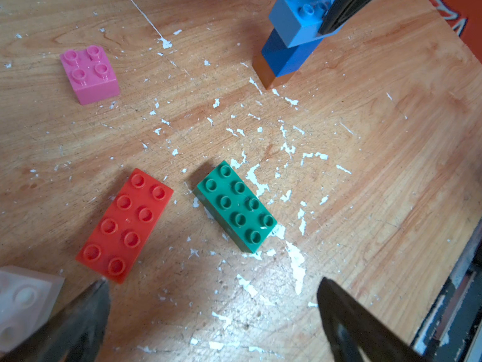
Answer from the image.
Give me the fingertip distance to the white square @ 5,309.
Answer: 11.1 cm
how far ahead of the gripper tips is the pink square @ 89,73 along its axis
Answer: 11.2 cm
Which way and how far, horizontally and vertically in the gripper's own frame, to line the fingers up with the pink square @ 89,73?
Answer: left by 9.2 cm and up by 7.8 cm
